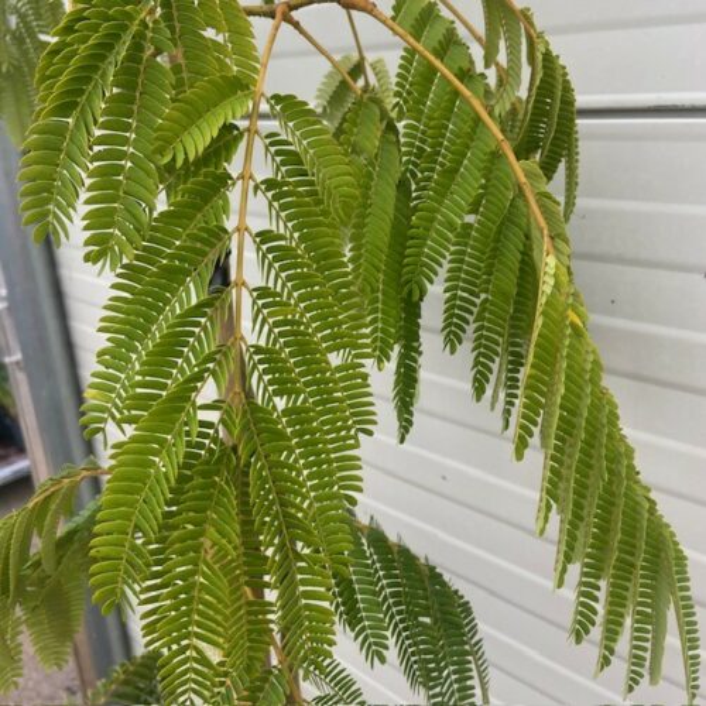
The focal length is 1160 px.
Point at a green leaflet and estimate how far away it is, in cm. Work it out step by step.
Pixel: (287, 538)
Opposite edges: (253, 403), (318, 660)
Size in pixels = sqrt((318 - 253)^2 + (660 - 403)^2) = 265 px
Real size ≈ 11.4 cm
Depth = focal length * real size / size in pixels = 1160 * 11.4 / 265 = 49.9 cm
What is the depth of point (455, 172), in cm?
57.1
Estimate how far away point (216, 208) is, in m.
0.521
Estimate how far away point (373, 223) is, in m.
0.578
